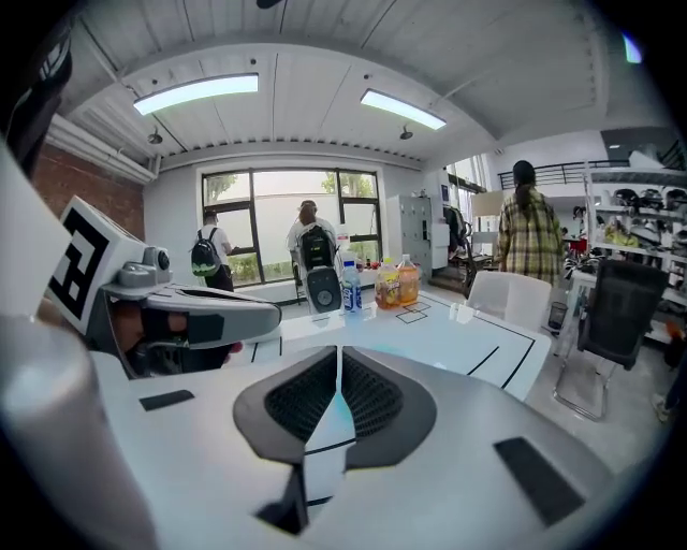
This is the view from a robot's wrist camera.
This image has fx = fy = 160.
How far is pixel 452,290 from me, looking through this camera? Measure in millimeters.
2791
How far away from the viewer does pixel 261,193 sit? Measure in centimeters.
270.0
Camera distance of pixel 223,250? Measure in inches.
72.7
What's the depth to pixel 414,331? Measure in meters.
0.452
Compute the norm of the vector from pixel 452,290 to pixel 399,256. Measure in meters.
1.264
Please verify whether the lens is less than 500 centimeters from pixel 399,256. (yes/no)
yes
